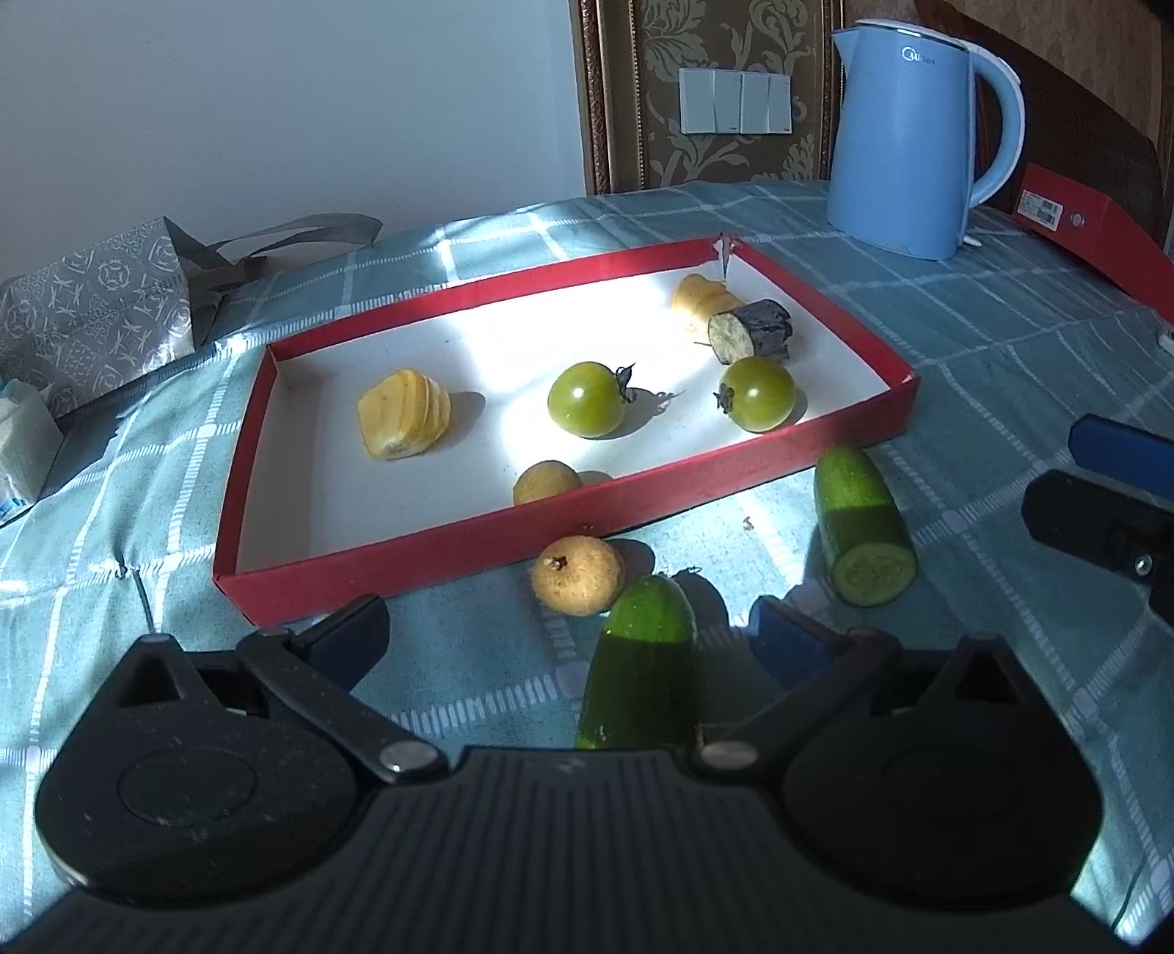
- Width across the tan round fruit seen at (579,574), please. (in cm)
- 3.2 cm.
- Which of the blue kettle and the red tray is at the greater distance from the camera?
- The blue kettle.
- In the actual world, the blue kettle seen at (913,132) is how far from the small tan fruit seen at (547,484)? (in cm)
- 47.0 cm.
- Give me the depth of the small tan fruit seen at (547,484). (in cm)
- 19.8 cm.
